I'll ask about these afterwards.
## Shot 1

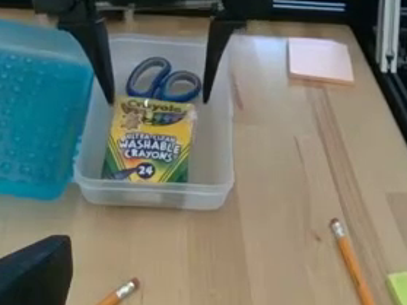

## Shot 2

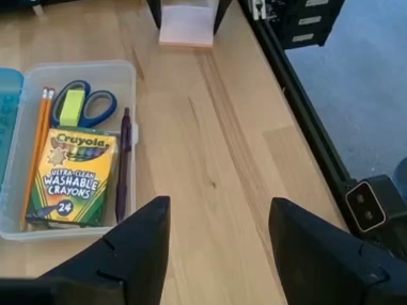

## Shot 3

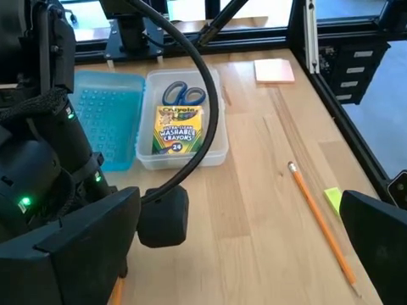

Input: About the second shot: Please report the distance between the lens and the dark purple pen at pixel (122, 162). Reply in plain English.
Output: 37.3 centimeters from the camera.
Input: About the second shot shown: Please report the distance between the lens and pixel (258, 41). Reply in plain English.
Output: It's about 51.4 centimeters away.
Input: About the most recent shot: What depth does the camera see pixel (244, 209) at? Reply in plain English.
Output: Somewhere near 36.2 centimeters.
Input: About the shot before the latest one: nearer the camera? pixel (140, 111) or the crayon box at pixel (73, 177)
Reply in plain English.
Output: I'd say the crayon box at pixel (73, 177).
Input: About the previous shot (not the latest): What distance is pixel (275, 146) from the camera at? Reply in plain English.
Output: Approximately 41.7 centimeters.
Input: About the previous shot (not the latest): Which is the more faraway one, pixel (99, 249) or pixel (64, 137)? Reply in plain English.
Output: Probably pixel (64, 137).
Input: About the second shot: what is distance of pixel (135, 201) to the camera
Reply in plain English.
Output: Close to 33.6 centimeters.
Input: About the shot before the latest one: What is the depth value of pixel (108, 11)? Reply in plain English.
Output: Close to 51.9 centimeters.
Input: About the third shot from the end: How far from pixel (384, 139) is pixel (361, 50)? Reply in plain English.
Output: Close to 16.9 centimeters.
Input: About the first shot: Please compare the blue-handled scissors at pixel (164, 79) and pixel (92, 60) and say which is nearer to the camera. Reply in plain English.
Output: Pixel (92, 60), by the look of it.
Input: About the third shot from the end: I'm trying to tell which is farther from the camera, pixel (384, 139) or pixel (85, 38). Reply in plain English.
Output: Pixel (384, 139) is further.
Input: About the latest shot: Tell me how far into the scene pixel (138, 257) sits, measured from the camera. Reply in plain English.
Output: About 32.7 centimeters from the camera.
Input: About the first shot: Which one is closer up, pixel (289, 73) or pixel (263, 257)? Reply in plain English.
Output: Pixel (263, 257) is closer.
